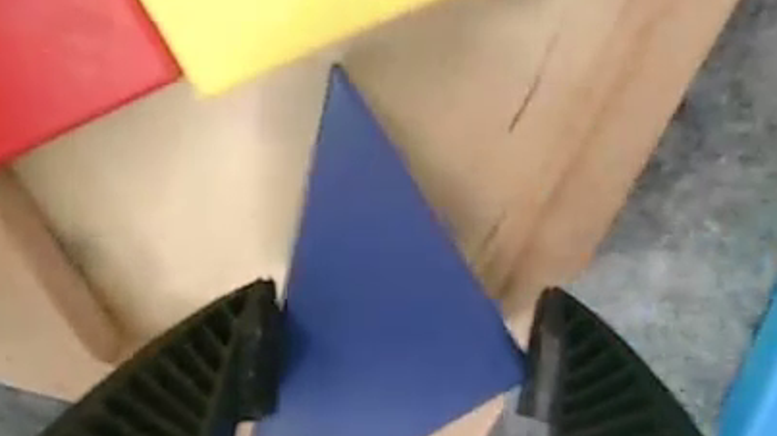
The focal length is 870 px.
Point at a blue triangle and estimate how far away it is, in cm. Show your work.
Location: (401, 348)
Edge pixels: (286, 302), (518, 351)
Apparent size = √((518 - 286)² + (351 - 302)²) = 237 px
Physical size ≈ 3.2 cm
Depth = focal length × physical size / apparent size = 870 × 3.2 / 237 = 11.7 cm
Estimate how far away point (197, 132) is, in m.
0.124
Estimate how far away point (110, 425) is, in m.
0.093
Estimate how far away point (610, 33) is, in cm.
11.5
